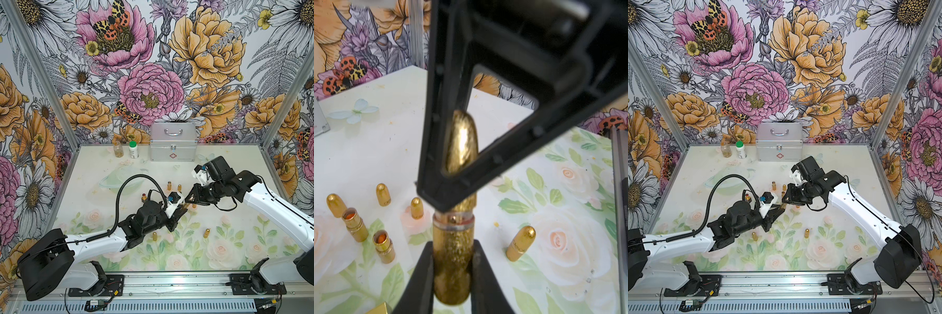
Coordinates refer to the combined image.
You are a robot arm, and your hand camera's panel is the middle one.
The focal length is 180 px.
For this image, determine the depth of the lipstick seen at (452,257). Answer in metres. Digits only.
0.081
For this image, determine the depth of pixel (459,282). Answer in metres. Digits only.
0.084
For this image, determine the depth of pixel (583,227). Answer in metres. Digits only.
0.320
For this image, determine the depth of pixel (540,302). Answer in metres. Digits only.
0.236
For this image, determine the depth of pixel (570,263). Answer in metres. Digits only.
0.276
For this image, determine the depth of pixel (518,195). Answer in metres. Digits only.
0.343
